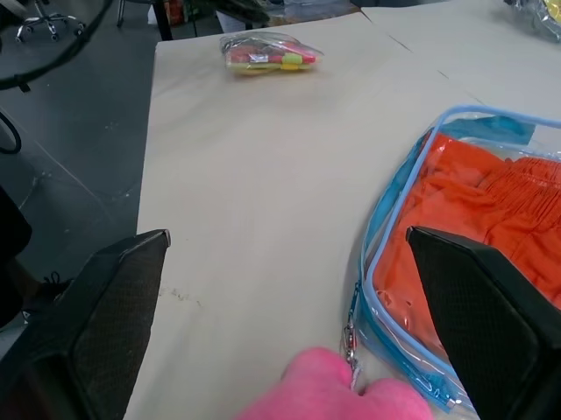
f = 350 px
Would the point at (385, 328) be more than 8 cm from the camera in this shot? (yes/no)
Yes.

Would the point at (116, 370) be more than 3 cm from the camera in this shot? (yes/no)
Yes.

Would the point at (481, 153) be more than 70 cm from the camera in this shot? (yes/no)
No.

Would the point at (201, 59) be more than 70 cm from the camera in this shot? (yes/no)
No.

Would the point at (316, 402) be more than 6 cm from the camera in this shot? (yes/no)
Yes.

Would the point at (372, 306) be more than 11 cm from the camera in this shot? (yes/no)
Yes.

